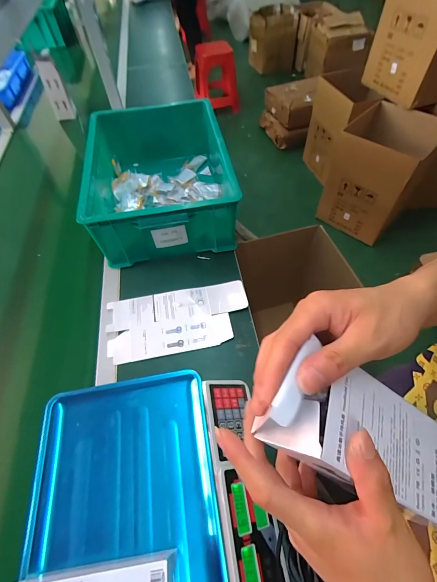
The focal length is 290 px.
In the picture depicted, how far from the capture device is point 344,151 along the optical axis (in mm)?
1536

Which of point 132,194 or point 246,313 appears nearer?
point 246,313

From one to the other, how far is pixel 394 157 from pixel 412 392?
1.531 meters

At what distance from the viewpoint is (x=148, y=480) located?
0.409 m

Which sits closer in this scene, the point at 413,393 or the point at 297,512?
the point at 297,512

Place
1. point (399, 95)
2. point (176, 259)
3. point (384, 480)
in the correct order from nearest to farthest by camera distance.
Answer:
point (384, 480) → point (176, 259) → point (399, 95)

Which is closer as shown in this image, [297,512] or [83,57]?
[297,512]

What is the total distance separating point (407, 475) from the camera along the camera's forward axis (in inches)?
7.86

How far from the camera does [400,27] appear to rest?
4.762ft

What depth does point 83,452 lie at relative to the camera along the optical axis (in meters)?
0.424

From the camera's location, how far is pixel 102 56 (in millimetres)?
1088

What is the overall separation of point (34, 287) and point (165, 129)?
110.6 cm

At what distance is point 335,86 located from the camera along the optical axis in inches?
68.23

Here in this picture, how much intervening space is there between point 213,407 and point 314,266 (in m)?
1.016

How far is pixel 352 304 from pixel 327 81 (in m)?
2.141

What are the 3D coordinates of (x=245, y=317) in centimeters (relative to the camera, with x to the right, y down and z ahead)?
(6.1, 6.0, 64.9)

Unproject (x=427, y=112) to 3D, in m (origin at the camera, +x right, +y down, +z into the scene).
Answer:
(1.099, -0.942, 1.514)

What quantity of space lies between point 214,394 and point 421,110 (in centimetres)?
188.2

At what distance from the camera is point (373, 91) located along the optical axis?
1.700m

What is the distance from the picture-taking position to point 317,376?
0.181 m

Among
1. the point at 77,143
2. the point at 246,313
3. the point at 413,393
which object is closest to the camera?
the point at 413,393

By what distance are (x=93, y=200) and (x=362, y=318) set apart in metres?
0.814

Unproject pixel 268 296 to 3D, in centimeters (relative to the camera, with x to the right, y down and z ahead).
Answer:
(25.1, 2.6, 144.4)
